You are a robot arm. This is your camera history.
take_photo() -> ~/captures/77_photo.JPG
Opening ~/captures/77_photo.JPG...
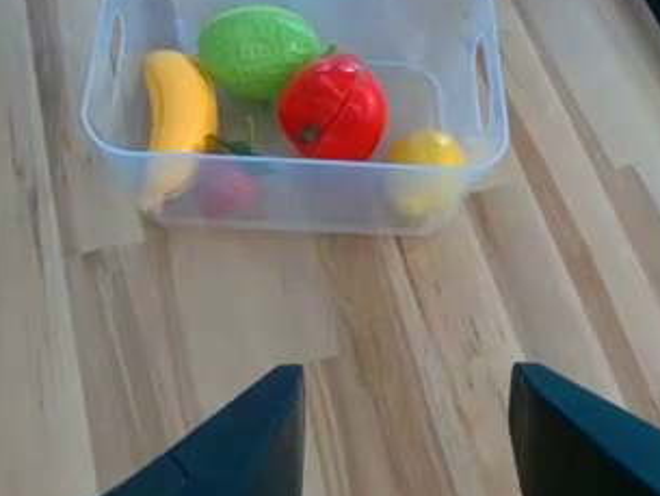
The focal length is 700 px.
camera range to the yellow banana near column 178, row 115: 0.381 meters
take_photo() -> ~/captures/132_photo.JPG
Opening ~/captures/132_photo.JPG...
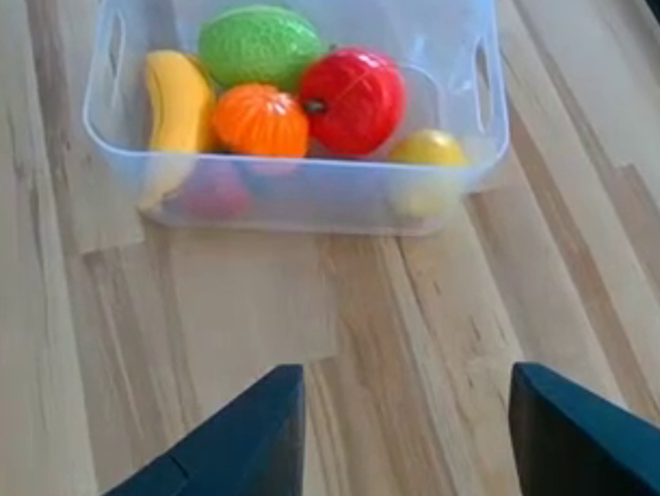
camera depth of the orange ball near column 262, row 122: 0.375 meters
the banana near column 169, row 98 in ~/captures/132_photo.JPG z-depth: 0.384 meters
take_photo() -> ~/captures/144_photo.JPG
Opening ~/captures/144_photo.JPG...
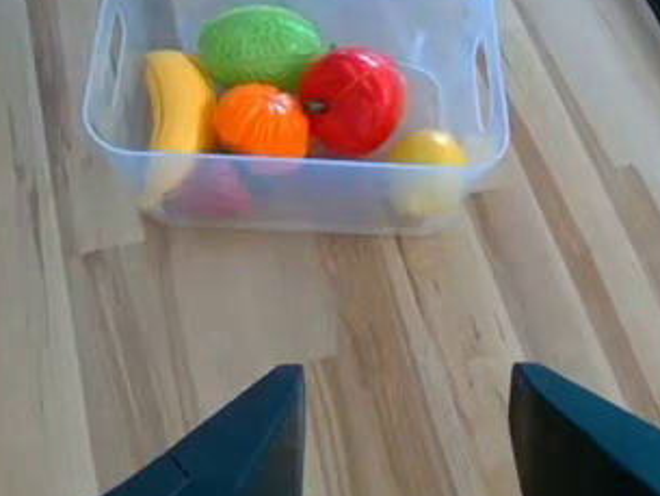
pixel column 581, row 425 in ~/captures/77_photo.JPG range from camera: 0.079 meters
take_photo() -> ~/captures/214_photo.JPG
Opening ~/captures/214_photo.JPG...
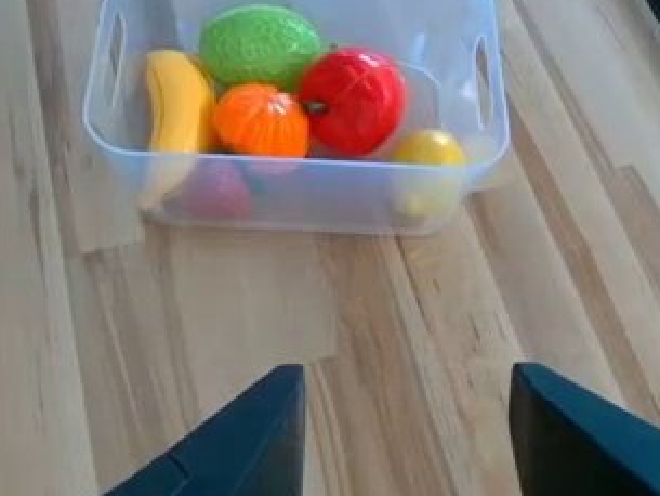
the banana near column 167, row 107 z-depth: 0.383 meters
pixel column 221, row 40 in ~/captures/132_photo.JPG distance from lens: 0.397 meters
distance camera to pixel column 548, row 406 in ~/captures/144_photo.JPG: 0.087 meters
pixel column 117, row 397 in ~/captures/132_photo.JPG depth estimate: 0.342 meters
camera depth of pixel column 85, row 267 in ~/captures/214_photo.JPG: 0.372 meters
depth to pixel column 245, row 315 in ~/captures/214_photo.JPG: 0.367 meters
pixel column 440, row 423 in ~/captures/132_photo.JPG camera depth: 0.349 meters
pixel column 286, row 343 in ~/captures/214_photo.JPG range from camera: 0.361 meters
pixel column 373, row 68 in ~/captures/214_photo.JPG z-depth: 0.383 meters
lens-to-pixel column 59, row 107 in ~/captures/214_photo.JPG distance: 0.418 meters
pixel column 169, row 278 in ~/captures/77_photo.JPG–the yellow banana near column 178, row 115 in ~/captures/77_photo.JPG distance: 0.087 meters
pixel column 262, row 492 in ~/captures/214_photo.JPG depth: 0.075 meters
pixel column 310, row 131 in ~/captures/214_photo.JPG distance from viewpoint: 0.394 meters
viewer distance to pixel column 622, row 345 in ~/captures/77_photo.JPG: 0.377 meters
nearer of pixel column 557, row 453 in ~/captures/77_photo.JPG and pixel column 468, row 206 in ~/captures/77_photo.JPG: pixel column 557, row 453 in ~/captures/77_photo.JPG
